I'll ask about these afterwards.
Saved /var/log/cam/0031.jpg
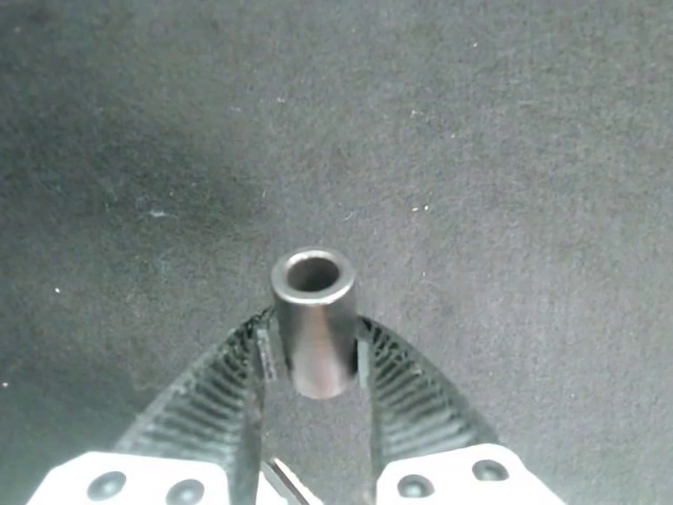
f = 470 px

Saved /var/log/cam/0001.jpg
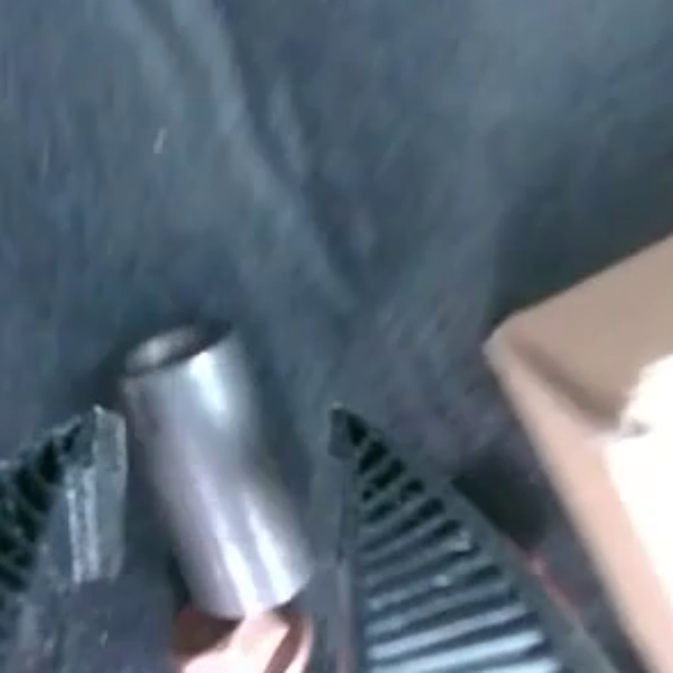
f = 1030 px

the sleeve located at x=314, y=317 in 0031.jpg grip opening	18 mm
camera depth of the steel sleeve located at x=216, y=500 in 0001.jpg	131 mm
